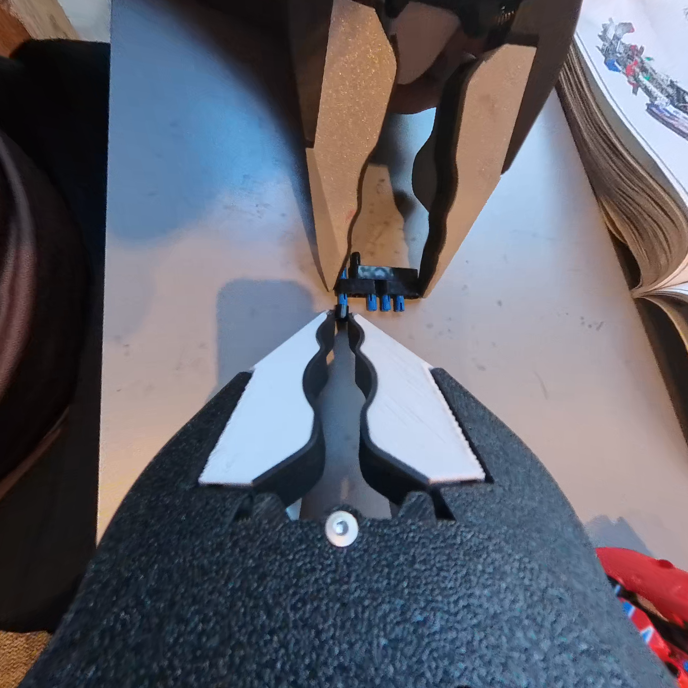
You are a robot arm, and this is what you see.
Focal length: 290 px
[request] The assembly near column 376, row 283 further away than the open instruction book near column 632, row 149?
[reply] No
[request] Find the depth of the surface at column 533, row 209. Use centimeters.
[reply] About 19.3cm
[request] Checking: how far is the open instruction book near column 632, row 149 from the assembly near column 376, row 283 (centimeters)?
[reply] About 19.2cm
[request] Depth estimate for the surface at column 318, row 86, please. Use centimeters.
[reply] About 9.9cm
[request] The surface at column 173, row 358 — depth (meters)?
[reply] About 0.137m
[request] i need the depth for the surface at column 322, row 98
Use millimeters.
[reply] About 101mm
